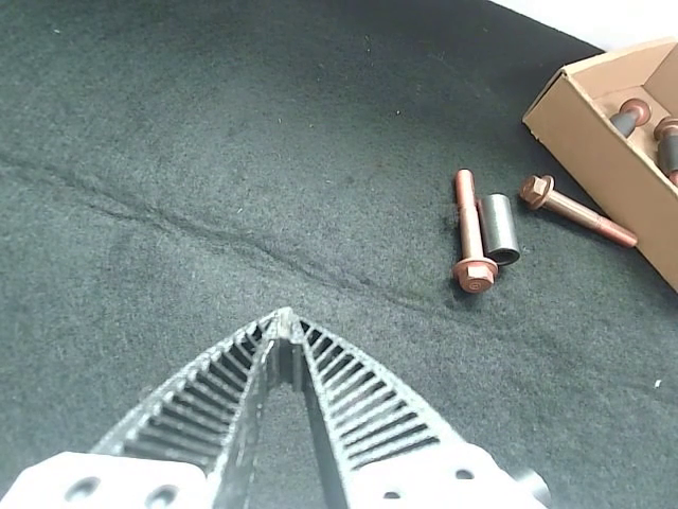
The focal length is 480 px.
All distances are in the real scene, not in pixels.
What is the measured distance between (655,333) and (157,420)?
10.03 inches

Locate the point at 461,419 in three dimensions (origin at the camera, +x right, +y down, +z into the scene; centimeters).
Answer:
(5.3, 6.9, 19.5)

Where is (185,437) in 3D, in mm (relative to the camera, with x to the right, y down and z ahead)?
(-26, 34, 86)

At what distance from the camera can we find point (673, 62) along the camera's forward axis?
0.335 m

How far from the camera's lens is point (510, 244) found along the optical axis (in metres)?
0.231

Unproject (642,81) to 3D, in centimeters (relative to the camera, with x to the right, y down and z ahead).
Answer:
(22.5, -12.2, 34.7)

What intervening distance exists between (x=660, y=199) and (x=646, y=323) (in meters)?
0.064

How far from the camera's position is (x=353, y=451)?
0.272 feet

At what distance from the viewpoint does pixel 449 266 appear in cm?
22.9

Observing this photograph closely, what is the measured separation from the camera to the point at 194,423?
88 mm

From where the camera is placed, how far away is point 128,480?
71mm

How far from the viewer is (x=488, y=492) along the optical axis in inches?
2.85

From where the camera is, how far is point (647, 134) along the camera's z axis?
1.077 ft

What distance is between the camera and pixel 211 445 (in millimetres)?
85
